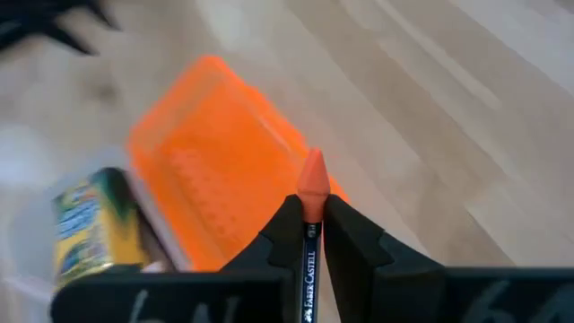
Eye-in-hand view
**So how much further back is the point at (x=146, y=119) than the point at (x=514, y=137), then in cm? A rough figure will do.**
9

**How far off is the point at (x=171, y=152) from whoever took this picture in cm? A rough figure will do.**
31

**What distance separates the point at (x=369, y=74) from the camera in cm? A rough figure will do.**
30

